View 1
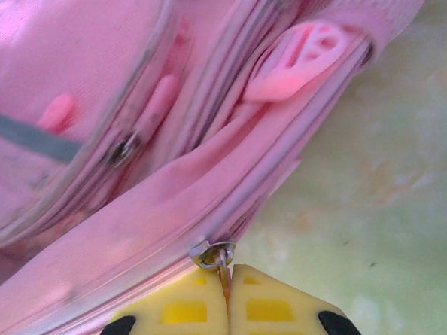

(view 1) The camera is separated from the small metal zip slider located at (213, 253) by 8.4 cm.
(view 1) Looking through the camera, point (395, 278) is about 15.4 cm away.
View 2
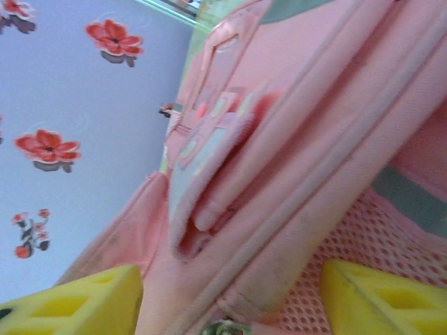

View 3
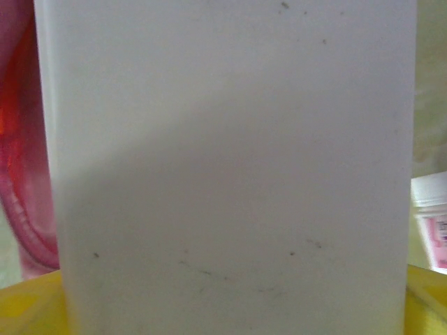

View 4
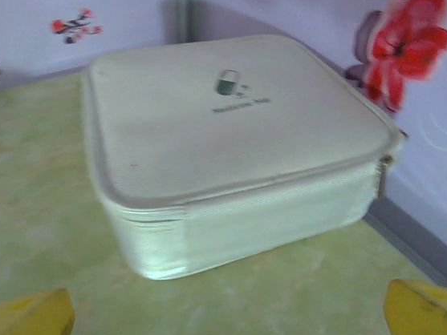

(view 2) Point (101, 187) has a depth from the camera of 63.0 cm.
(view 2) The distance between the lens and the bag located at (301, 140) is 9.3 cm.
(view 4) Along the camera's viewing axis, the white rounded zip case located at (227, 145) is 24.0 cm out.
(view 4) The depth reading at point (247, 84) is 29.4 cm.
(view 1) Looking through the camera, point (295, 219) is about 18.0 cm away.
